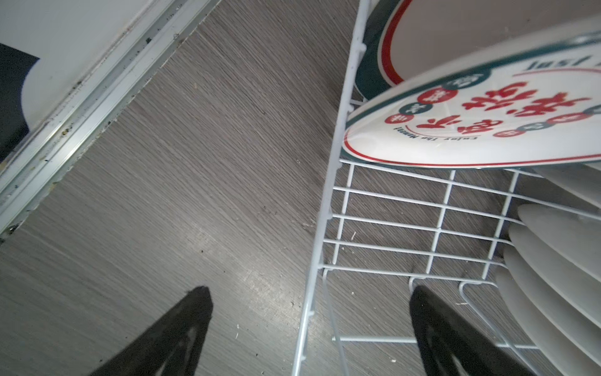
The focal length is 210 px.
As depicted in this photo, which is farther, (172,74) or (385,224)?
(385,224)

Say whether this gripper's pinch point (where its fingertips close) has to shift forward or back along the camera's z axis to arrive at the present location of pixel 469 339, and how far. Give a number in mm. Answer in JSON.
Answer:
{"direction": "back", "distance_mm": 36}

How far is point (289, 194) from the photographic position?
0.717 feet

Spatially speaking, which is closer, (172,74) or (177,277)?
(172,74)

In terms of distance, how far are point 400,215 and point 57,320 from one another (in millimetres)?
358

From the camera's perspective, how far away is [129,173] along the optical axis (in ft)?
0.64

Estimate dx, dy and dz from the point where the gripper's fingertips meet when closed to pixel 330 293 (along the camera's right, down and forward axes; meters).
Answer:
(0.028, 0.070, 0.146)

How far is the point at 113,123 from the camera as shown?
0.19m

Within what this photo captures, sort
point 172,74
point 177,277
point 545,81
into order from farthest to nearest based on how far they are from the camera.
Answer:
1. point 177,277
2. point 172,74
3. point 545,81

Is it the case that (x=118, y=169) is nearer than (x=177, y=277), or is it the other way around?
(x=118, y=169)

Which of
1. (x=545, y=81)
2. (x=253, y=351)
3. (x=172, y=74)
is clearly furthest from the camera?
(x=253, y=351)

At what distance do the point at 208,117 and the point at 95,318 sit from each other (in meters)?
0.22

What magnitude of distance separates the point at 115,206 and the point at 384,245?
277 mm

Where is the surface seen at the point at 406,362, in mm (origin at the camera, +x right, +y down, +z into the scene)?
(130, 222, 274)

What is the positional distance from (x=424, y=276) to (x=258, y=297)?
0.20 metres

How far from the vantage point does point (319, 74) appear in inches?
8.16

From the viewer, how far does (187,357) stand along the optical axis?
8.6 centimetres

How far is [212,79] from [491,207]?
1.098 ft

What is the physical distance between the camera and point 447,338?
66 mm

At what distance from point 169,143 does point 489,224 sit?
1.192 ft

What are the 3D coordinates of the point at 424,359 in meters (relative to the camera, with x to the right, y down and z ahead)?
(0.044, 0.063, 0.078)

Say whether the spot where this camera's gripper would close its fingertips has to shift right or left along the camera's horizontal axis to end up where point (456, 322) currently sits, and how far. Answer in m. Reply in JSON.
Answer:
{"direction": "right", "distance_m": 0.047}

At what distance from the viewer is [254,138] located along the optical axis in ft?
0.68

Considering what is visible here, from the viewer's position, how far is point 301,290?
23.6cm

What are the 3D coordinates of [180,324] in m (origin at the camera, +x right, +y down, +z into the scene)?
(-0.049, 0.053, 0.082)

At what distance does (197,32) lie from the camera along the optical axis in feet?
0.61

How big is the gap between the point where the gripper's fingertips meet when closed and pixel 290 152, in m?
0.14
